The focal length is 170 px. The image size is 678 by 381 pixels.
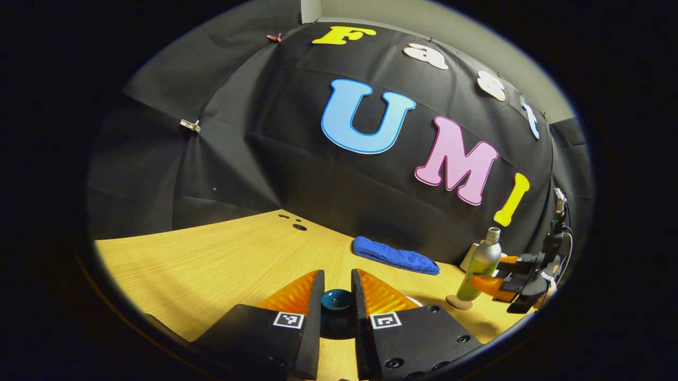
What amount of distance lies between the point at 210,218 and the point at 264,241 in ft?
1.37

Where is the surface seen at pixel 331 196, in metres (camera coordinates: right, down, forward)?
(-0.049, 0.010, 0.718)

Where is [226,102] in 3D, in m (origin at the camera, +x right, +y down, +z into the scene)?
(-0.497, -0.444, 0.498)

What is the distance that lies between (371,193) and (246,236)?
1.639 ft

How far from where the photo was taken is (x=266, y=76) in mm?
574

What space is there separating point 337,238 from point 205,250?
50.8cm

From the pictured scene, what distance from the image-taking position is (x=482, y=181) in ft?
2.03

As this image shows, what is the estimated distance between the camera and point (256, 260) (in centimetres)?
29.0

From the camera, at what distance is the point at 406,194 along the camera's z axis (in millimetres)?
678

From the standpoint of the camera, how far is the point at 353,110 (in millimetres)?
633

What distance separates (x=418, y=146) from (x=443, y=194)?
26.0 cm

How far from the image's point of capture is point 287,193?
29.28 inches

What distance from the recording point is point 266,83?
1.930 ft

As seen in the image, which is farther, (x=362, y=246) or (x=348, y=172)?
(x=348, y=172)

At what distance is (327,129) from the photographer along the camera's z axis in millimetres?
655

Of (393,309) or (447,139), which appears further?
(447,139)

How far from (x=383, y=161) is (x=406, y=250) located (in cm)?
46.9

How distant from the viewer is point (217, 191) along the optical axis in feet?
1.94

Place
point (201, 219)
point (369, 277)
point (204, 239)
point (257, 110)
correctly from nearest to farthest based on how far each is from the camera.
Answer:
1. point (369, 277)
2. point (204, 239)
3. point (201, 219)
4. point (257, 110)

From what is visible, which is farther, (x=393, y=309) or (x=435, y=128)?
(x=435, y=128)

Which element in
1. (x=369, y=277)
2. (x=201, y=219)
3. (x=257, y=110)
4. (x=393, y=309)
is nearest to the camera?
(x=393, y=309)

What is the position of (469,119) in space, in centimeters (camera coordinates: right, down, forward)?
(62.0, -42.0, 58.7)

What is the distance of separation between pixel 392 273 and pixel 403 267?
85 millimetres
